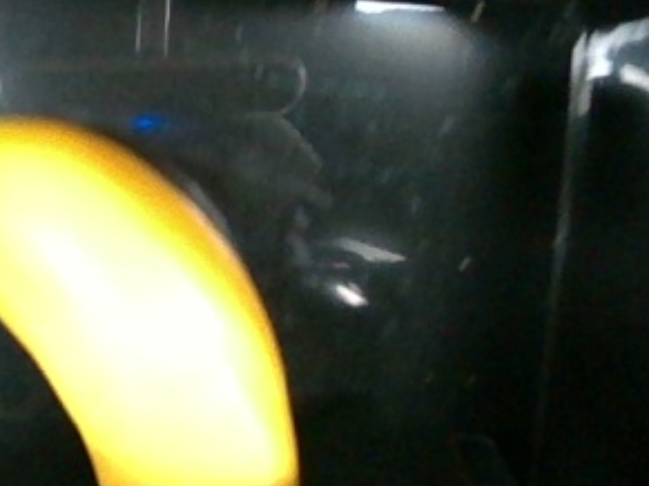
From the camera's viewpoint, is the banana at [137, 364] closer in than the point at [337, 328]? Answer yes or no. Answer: Yes
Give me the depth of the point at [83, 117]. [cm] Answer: ~16.5 centimetres
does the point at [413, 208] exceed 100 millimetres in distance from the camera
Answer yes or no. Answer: Yes
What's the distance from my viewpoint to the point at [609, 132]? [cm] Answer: ~17.3 centimetres
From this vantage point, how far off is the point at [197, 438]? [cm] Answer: ~13.1 centimetres
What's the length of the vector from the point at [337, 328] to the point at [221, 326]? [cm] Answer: ~5.5 centimetres
